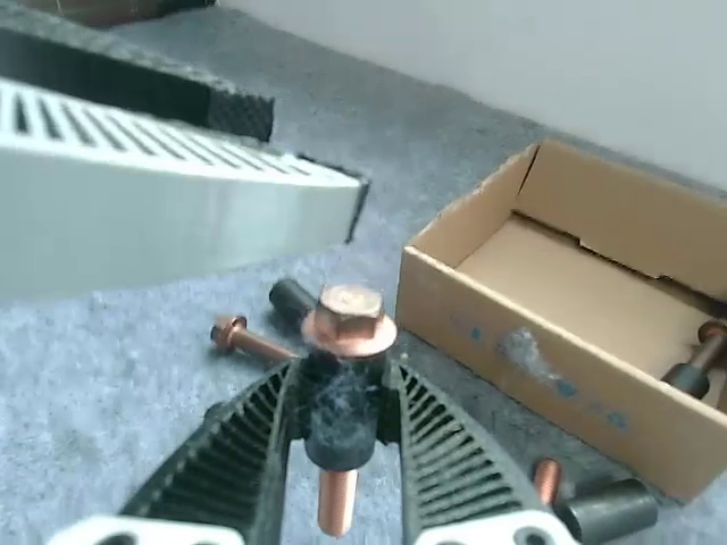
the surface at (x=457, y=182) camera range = 38.7 cm
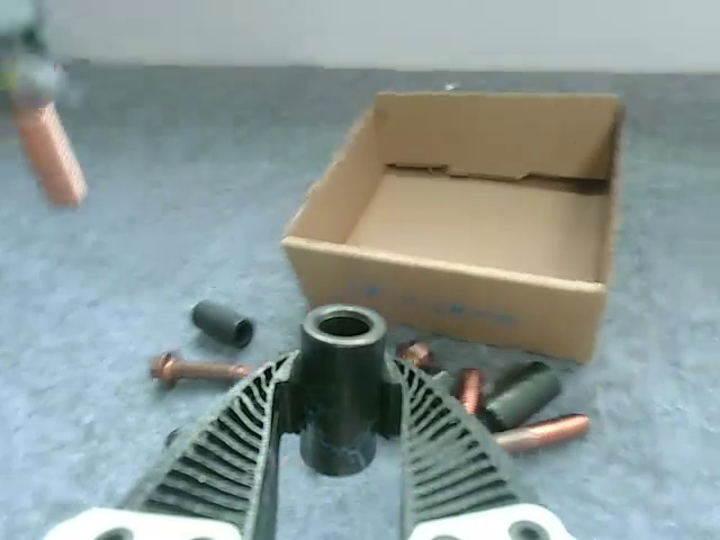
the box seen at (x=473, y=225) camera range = 31.4 cm
